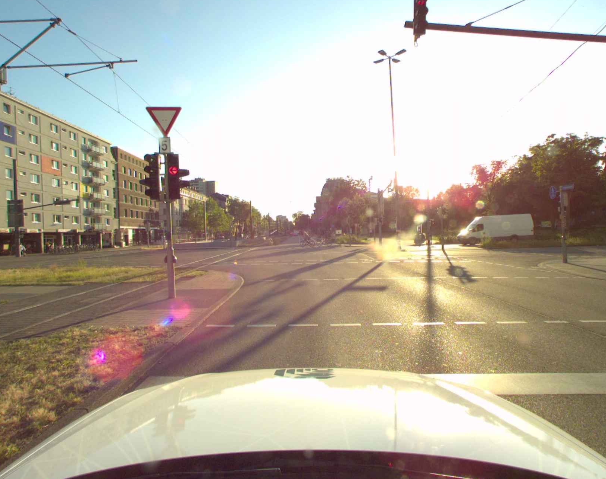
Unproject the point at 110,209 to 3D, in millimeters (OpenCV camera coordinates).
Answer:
(-38303, -5904, 70986)

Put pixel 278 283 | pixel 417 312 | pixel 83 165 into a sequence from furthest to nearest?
pixel 83 165, pixel 278 283, pixel 417 312

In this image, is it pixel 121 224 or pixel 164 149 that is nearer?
pixel 164 149

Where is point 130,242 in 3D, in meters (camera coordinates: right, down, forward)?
(-37.94, 0.55, 78.45)

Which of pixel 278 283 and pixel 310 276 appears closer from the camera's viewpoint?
pixel 278 283

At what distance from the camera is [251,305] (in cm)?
779

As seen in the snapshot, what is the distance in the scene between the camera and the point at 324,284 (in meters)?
10.7

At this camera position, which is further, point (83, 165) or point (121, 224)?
point (121, 224)

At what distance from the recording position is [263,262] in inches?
765

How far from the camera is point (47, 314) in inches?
293

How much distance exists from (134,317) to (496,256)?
19.1m

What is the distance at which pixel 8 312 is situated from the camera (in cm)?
800

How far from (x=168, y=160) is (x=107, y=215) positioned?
70601 millimetres

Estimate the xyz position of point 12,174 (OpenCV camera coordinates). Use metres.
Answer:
(-38.66, -8.51, 47.28)

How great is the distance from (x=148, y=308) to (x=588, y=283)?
11573mm

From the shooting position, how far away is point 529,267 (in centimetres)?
1510

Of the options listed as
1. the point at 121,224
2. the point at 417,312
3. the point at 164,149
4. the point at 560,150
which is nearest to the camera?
the point at 417,312

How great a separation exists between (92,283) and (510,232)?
3475 cm

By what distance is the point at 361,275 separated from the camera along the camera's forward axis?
1268 centimetres

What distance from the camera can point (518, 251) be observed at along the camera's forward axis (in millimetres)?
23457

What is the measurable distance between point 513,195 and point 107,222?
79861 mm

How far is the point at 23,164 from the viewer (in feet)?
161

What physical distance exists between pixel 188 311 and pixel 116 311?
58.5 inches
